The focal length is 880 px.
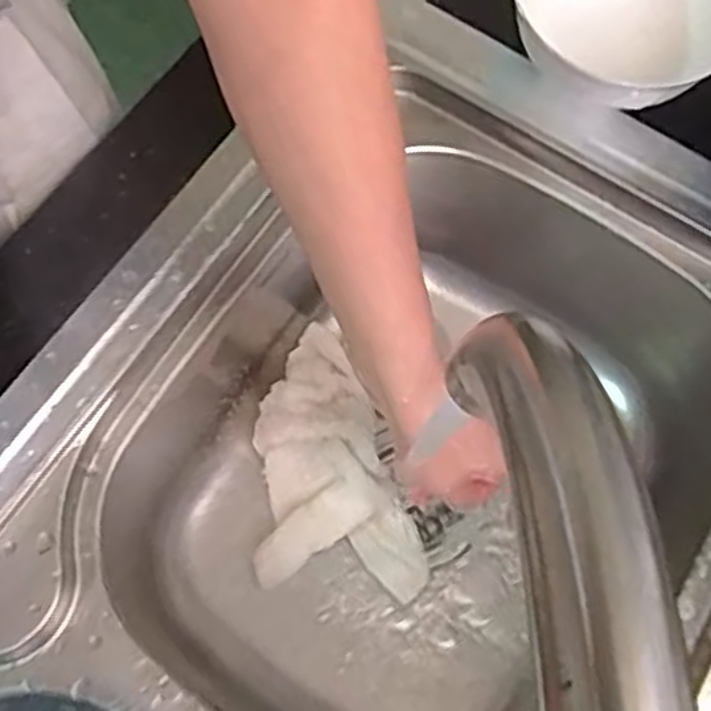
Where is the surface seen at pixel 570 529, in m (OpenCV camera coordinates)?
(0.036, 0.029, 0.148)

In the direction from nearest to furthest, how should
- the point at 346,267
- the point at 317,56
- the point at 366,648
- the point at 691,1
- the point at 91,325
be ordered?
the point at 317,56 → the point at 346,267 → the point at 91,325 → the point at 691,1 → the point at 366,648

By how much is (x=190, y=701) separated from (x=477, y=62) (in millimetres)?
437

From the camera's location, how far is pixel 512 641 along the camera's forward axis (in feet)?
2.095

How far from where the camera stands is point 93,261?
0.529 meters

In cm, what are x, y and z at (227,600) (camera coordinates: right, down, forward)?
(-9.1, 17.4, 63.5)

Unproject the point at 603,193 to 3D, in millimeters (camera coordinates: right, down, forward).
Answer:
(165, -108, 577)

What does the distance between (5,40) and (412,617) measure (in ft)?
1.527

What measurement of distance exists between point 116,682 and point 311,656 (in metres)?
0.188

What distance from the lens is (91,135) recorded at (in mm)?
555

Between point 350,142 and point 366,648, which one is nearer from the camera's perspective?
point 350,142

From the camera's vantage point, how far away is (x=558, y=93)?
589 mm

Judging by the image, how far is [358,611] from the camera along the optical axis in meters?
0.648

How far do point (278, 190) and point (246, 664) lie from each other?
0.352 meters

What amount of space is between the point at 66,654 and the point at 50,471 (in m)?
0.097

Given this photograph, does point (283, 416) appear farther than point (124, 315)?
Yes

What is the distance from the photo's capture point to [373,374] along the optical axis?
455 mm

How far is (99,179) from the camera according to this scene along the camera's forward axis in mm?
549

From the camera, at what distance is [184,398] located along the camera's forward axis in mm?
630

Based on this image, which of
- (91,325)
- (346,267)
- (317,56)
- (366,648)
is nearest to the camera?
(317,56)

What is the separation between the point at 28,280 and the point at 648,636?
18.33 inches

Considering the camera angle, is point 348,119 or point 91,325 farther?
point 91,325

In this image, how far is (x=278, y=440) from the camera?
64.3cm
